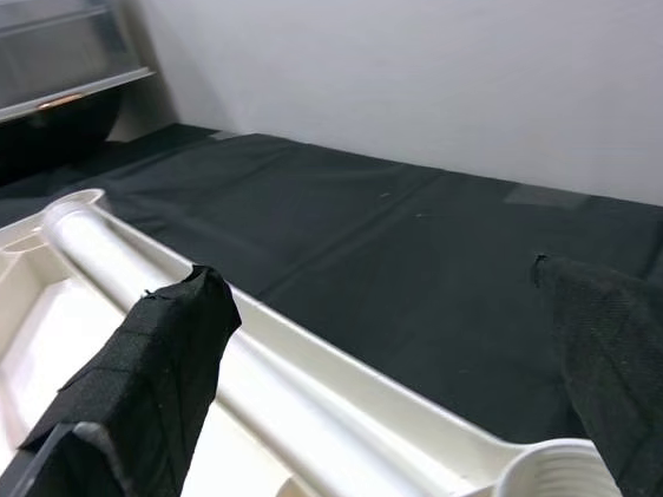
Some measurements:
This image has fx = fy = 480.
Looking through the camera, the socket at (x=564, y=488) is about 0.144 m away.
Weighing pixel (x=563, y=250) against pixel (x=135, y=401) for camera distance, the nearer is pixel (x=135, y=401).
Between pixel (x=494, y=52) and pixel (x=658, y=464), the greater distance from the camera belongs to pixel (x=494, y=52).
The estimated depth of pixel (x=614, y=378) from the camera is 0.073 m.
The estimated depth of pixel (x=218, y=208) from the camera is 0.455 m.
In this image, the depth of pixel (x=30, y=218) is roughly 0.431 m.
